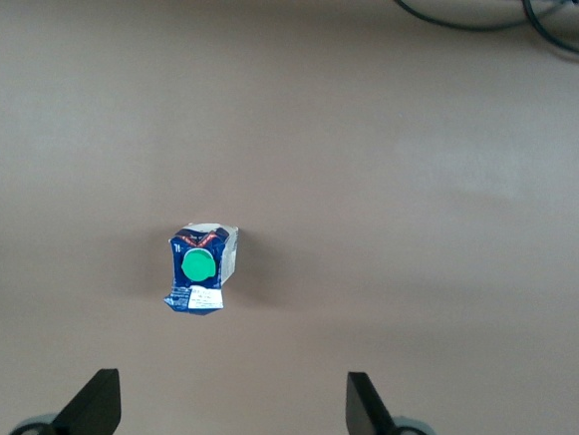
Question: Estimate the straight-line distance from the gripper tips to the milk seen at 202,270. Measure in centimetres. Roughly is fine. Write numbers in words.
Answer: Twenty-four centimetres

